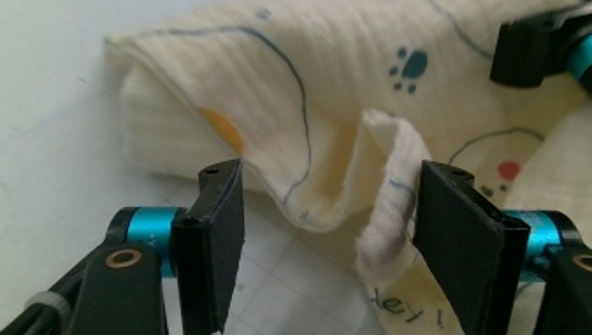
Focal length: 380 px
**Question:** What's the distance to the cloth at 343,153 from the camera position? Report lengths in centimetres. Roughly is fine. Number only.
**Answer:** 12

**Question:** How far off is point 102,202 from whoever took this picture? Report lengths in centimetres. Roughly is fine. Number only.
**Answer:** 13

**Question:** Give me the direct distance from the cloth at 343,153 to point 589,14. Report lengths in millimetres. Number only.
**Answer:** 83

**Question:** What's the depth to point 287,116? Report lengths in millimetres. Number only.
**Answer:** 113

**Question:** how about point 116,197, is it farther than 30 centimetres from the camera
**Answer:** nope

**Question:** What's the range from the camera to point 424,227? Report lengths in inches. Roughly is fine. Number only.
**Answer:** 4

